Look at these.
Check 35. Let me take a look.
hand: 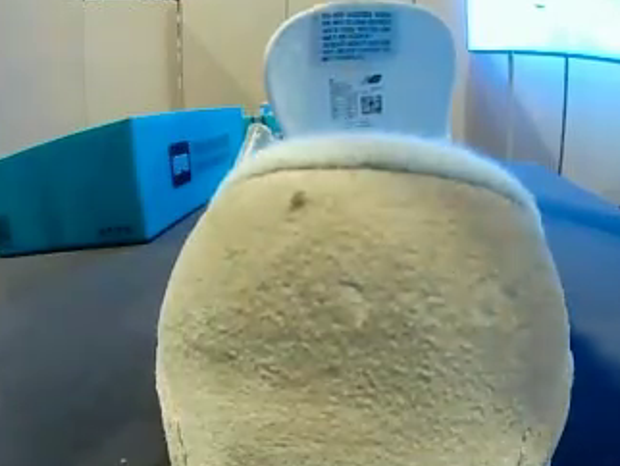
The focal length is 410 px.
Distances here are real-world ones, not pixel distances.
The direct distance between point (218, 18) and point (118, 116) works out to 90 cm.
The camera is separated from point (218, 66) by 256 cm.
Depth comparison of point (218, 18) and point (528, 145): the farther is point (218, 18).
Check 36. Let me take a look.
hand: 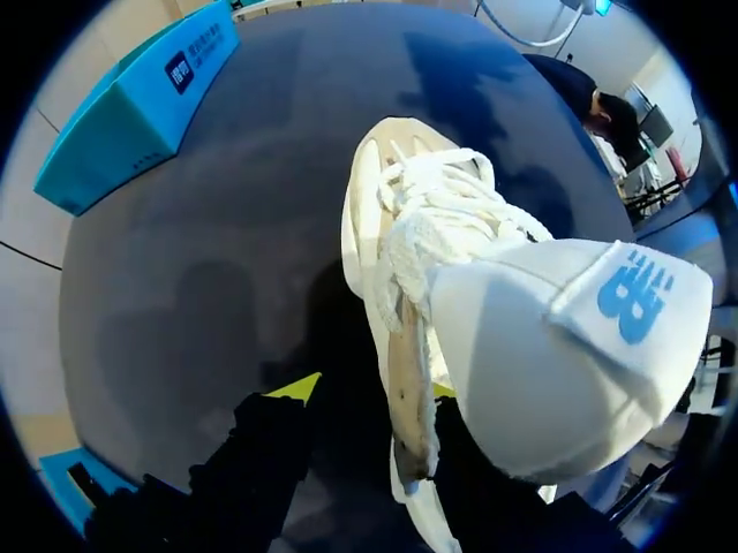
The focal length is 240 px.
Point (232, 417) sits 15 cm from the camera.
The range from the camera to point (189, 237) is 17 cm.
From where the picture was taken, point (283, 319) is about 16 cm away.
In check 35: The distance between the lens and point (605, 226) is 42 cm.
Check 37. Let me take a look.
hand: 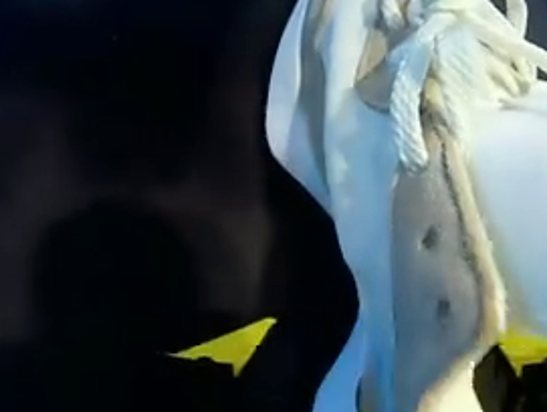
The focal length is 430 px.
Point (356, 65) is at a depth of 11 cm.
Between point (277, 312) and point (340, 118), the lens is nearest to point (340, 118).
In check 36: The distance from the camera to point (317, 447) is 15 cm.
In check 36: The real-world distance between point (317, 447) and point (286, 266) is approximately 14 cm.
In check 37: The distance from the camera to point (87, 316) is 16 cm.
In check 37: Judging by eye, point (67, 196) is 16 cm from the camera.
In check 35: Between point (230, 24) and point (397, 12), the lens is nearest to point (397, 12).
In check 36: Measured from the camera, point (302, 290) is 17 cm away.
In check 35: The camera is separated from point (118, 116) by 238 cm.
